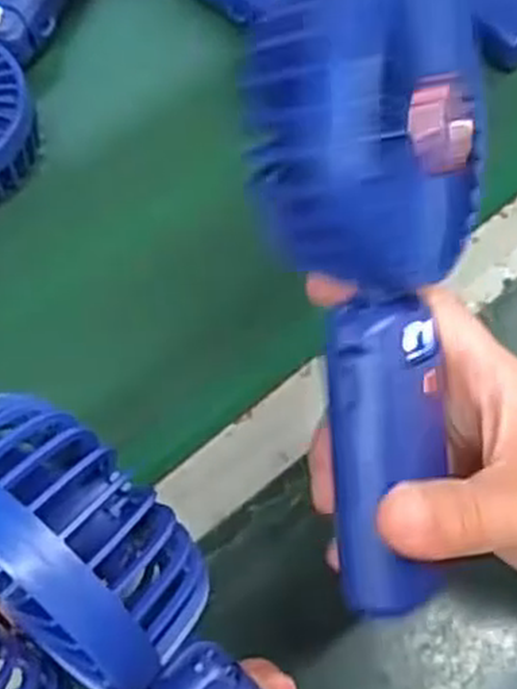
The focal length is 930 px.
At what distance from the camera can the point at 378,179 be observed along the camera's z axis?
240 mm

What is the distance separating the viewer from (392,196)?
246 millimetres

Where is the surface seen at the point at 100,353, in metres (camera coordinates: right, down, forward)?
(-0.076, 0.005, 0.464)

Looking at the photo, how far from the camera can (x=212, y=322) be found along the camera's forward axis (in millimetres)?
468

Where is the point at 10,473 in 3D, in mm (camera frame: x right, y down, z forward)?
(-59, 31, 231)

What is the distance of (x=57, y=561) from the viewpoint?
22.1 centimetres

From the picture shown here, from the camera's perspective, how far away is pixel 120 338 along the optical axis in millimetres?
465

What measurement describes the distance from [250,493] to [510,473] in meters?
0.153

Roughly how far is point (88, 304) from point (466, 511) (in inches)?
10.50

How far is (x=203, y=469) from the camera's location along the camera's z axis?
403mm

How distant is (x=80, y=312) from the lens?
18.54 inches

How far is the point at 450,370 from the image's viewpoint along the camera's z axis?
0.942 feet

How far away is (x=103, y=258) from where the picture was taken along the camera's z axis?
0.478 metres

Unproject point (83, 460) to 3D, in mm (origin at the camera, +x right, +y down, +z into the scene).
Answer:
(-43, 29, 238)

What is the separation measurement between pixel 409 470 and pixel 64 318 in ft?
0.811
